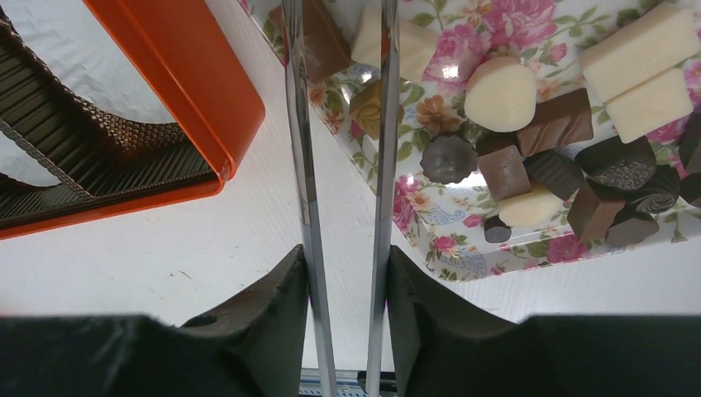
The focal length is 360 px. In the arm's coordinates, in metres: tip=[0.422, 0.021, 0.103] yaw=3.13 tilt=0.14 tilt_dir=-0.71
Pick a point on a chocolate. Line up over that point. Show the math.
Chocolate: pixel (558, 127)
Going straight down, the gripper lands at: (363, 143)
Error right in the picture ≈ 0.094 m
Error up in the picture ≈ 0.023 m
Picture right, in the arm's axes = (cos(yaw), sin(yaw)) = (cos(3.13), sin(3.13)) = (-1.000, 0.012)
Picture up, in the arm's axes = (-sin(yaw), cos(yaw)) = (-0.012, -1.000)
Move = error right × picture right + error up × picture up = 0.094 × (-1.000, 0.012) + 0.023 × (-0.012, -1.000) = (-0.094, -0.022) m
Target = tip + move = (0.422, 0.021) + (-0.094, -0.022) = (0.328, -0.001) m
Distance to move = √((-0.094)² + (-0.022)²) = 0.097 m
Lined up before moving (within 0.02 m)? 0.097 ≥ 0.02, so no
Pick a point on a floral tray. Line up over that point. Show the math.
Floral tray: pixel (539, 31)
Going straight down, the gripper lands at: (363, 143)
Error right in the picture ≈ 0.075 m
Error up in the picture ≈ 0.062 m
Picture right, in the arm's axes = (cos(yaw), sin(yaw)) = (cos(3.13), sin(3.13)) = (-1.000, 0.012)
Picture up, in the arm's axes = (-sin(yaw), cos(yaw)) = (-0.012, -1.000)
Move = error right × picture right + error up × picture up = 0.075 × (-1.000, 0.012) + 0.062 × (-0.012, -1.000) = (-0.076, -0.061) m
Target = tip + move = (0.422, 0.021) + (-0.076, -0.061) = (0.346, -0.040) m
Distance to move = √((-0.076)² + (-0.061)²) = 0.097 m
Lined up before moving (within 0.02 m)? 0.097 ≥ 0.02, so no
